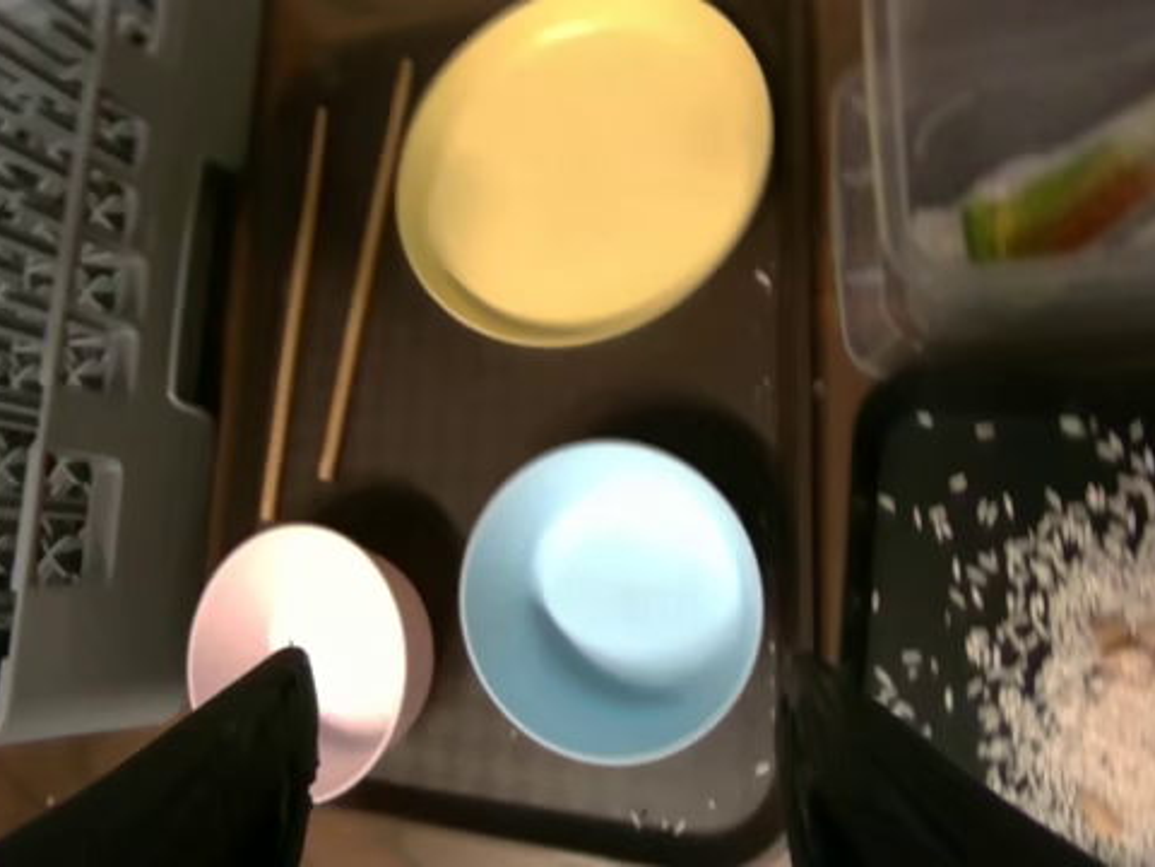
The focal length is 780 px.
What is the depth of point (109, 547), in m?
0.386
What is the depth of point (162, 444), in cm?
41.5
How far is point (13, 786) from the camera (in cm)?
46.0
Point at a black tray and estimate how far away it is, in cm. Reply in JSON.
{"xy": [696, 386], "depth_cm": 34.6}
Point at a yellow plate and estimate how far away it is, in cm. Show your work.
Location: (583, 160)
Opposite edges: (400, 173), (766, 173)
Apparent size = 766 - 400 = 366 px
Physical size ≈ 18.3 cm
Distance from the camera = focal length · physical size / apparent size = 780 · 18.3 / 366 = 39.0 cm
